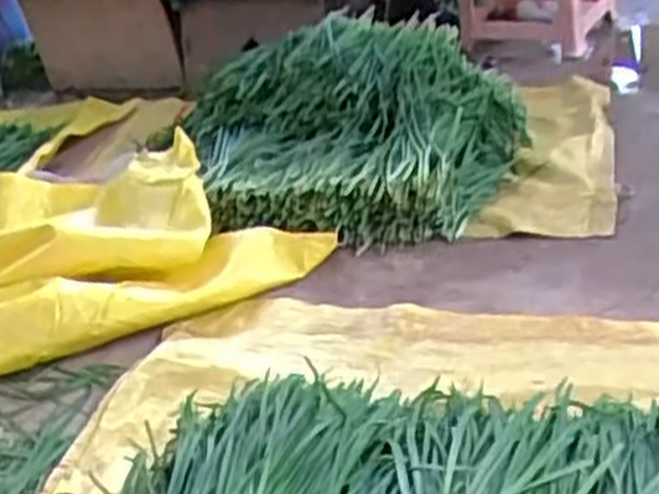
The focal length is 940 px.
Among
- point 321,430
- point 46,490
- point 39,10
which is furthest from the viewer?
point 39,10

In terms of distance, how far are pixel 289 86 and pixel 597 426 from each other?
91.0 cm

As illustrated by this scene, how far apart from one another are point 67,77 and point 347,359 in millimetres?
1304

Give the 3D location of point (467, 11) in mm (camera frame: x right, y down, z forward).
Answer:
(338, -575, 2323)

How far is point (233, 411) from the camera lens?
3.371ft

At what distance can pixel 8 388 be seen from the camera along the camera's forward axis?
1214 mm

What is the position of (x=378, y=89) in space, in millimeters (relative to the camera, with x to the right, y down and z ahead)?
(85, -271, 1635)

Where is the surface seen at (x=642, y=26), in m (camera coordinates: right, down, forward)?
(0.891, -0.628, 2.699)

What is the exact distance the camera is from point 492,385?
108.9 cm

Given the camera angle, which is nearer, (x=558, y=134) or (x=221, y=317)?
(x=221, y=317)

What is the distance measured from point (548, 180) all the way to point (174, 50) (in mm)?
777

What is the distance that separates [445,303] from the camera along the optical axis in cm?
127.9

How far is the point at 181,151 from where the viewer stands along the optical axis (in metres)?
1.485

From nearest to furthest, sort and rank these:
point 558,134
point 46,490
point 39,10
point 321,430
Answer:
point 321,430 → point 46,490 → point 558,134 → point 39,10

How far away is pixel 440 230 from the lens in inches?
56.57

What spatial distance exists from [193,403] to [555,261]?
1.861 ft

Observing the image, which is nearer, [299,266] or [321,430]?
[321,430]

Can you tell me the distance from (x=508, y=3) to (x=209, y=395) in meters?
1.565

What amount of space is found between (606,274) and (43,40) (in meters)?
1.379

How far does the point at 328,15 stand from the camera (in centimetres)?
173.8

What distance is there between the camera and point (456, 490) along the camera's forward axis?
80.2 centimetres

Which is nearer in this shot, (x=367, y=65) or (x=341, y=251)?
(x=341, y=251)

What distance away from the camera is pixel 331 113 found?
157.1 cm
